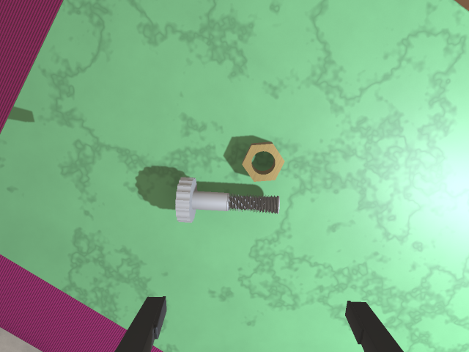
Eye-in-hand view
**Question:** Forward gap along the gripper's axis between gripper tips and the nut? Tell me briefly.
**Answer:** Around 19.8 cm to go.

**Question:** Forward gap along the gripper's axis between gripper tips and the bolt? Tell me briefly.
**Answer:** Around 18.0 cm to go.

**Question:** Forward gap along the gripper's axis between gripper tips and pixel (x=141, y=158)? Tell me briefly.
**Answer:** Around 22.1 cm to go.

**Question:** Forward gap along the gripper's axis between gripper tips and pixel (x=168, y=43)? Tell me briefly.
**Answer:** Around 23.2 cm to go.

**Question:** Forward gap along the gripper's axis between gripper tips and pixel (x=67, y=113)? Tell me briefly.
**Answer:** Around 22.9 cm to go.

